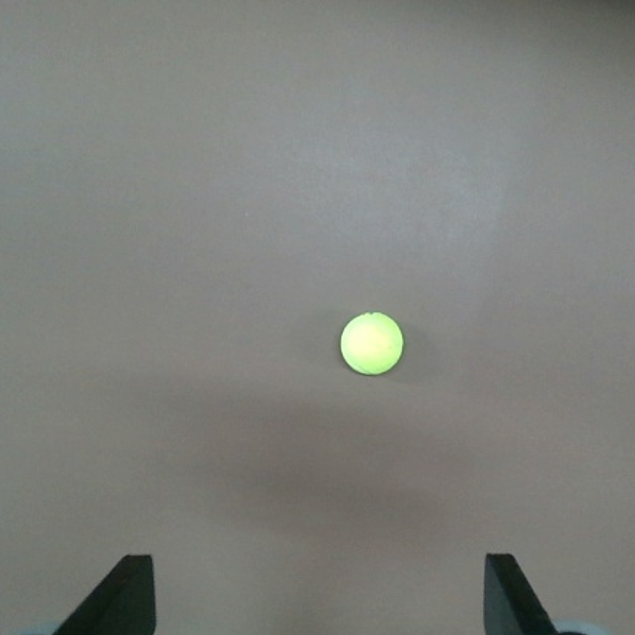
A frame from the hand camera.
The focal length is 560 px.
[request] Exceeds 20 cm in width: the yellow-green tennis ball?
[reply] nope
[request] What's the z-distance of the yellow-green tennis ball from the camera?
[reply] 58.3 cm
